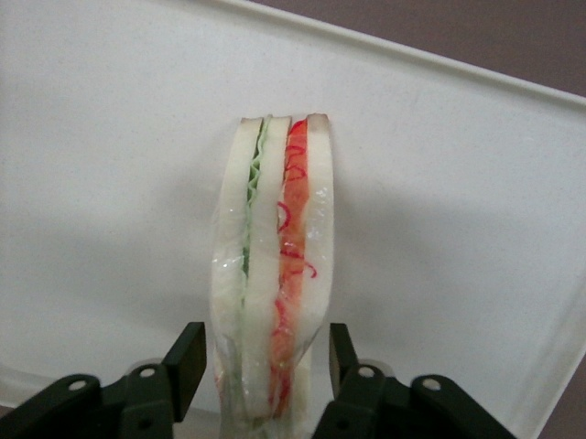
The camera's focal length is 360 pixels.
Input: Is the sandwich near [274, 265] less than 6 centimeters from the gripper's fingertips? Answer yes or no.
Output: yes
